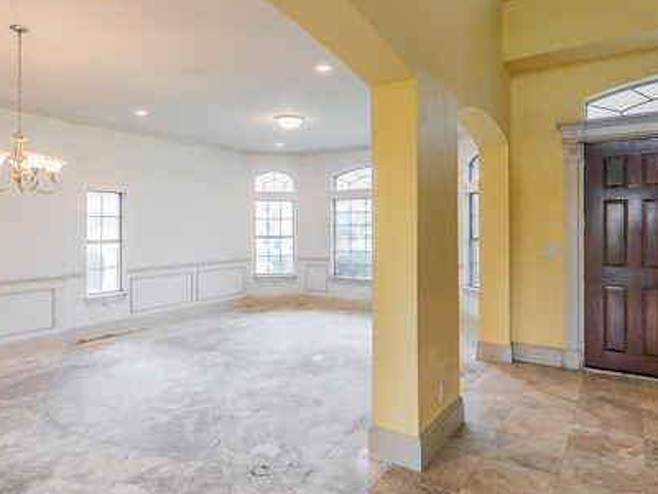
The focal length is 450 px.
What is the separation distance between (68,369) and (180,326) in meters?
2.15

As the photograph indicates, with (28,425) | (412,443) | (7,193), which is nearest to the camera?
(412,443)

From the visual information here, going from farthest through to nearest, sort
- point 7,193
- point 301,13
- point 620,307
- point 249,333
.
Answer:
point 249,333, point 7,193, point 620,307, point 301,13

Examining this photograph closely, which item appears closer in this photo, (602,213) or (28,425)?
(28,425)

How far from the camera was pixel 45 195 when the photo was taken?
18.5 feet

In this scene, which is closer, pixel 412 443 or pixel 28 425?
pixel 412 443

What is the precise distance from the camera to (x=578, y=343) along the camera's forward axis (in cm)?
456

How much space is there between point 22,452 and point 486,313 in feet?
13.9

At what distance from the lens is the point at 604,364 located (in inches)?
176

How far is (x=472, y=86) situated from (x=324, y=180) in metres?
5.04

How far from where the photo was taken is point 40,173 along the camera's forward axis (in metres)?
5.74

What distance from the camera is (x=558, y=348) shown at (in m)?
4.65

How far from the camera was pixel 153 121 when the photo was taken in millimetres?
6150

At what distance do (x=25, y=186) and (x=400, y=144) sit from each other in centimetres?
368

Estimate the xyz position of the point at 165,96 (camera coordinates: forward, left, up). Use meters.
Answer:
(4.99, 1.83, 1.69)

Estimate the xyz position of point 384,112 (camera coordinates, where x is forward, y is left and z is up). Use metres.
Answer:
(2.79, -0.34, 0.84)

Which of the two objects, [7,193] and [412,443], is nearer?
[412,443]

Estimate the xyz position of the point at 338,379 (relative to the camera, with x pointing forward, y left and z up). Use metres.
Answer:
(4.48, -0.09, -1.29)

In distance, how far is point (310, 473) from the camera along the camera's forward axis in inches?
108

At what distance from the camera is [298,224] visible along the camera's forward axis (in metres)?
8.85

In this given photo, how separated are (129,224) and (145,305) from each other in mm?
1244

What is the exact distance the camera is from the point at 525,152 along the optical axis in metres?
4.70

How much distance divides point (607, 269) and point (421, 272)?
2.70 metres
